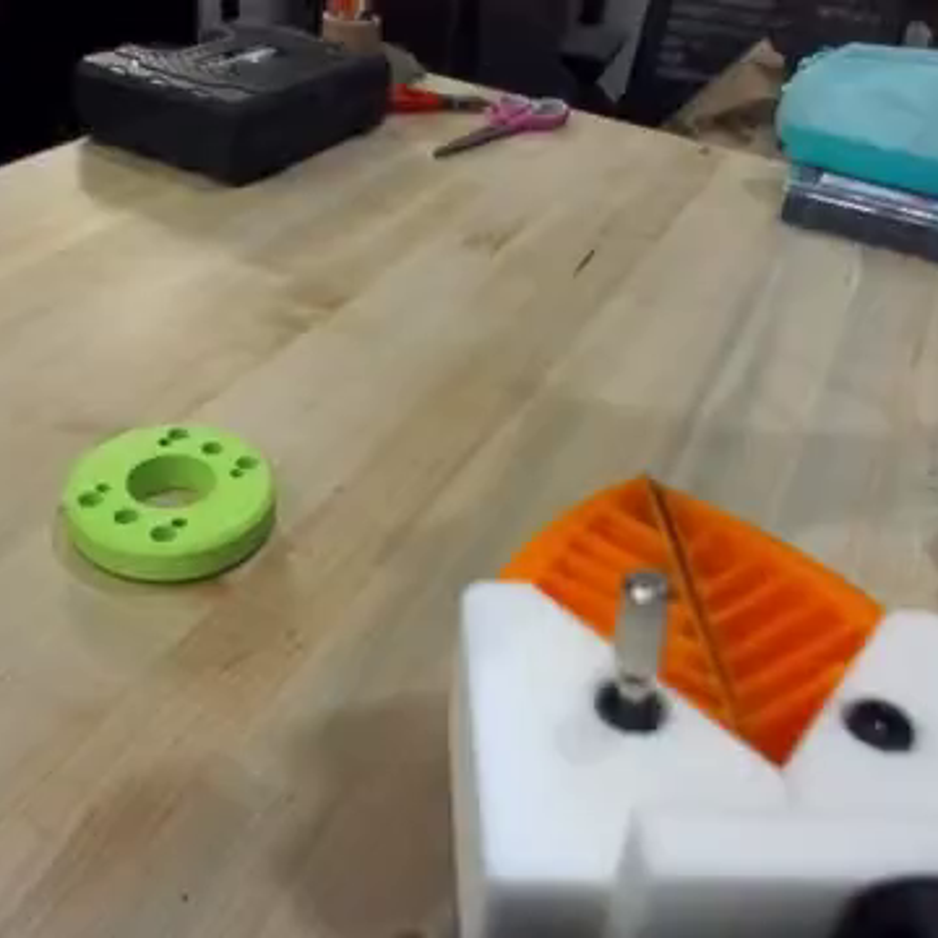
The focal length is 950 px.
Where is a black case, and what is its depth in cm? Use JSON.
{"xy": [233, 105], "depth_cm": 69.1}
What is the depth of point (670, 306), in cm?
63.4
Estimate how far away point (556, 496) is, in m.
0.460
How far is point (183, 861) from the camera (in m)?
0.296
